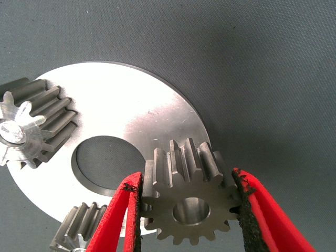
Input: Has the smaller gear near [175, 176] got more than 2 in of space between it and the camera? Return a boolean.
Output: True
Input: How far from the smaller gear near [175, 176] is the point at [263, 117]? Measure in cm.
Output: 8.0 cm
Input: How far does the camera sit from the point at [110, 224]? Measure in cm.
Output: 6.6 cm
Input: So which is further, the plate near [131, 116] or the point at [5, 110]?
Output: The plate near [131, 116]
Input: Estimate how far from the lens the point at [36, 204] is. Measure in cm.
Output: 15.0 cm
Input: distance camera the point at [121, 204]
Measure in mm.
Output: 75 mm
